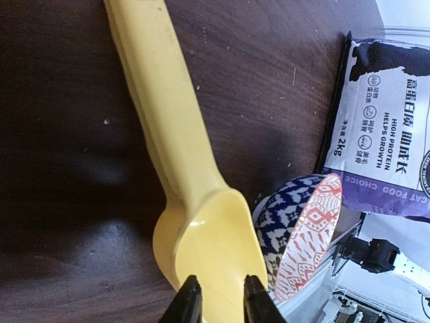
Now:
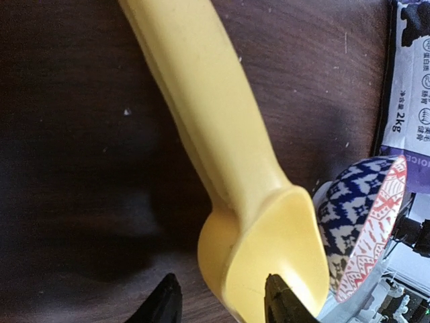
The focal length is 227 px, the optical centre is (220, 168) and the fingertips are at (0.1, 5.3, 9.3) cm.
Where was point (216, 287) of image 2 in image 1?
[167, 266]
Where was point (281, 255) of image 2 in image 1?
[220, 244]
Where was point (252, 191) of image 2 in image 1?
[197, 187]
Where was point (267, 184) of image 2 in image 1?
[208, 183]
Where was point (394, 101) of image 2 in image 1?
[337, 129]
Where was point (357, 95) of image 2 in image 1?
[301, 122]
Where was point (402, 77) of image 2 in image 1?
[346, 108]
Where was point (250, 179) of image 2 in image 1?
[195, 179]
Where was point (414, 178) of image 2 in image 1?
[353, 197]
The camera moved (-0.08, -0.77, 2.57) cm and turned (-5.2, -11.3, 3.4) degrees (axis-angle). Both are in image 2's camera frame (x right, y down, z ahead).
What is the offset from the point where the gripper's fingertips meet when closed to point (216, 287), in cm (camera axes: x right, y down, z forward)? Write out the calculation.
Match in image 1: (167, 266)
Lens distortion: large, but it mostly cancels out here
Without the rotation = (167, 266) rotated by (5.2, 11.3, -3.4) degrees = (219, 242)
Disparity in y = 242 - 287 = -45 px
Pixels from centre = 242 - 168 = 74 px
Depth = (focal length × move down - pixels from centre × move ahead) / disparity = (227 × (-0.77) - 74 × 2.57) / (-45) = (-174.79 - 190.18) / (-45) = -364.97 / (-45) = 8.1 cm
Right of the camera ≈ -0.2 cm
Down from the camera ≈ 4.7 cm
From the fingertips = (right, down, depth) - fingertips = (-0.2, 4.7, 8.1) - (0.1, 5.3, 9.3) = (-0.3, -0.6, -1.2) cm
Between the fingers? maybe
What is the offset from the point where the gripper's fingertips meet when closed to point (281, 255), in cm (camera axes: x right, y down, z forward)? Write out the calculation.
Match in image 1: (220, 244)
Lens distortion: too large to triangulate
Depth by eye ≈ 10.7 cm
Right of the camera ≈ 3.1 cm
Down from the camera ≈ 4.4 cm
From the fingertips = (right, down, depth) - fingertips = (3.1, 4.4, 10.7) - (0.1, 5.3, 9.3) = (3.0, -0.9, 1.4) cm
Between the fingers? no
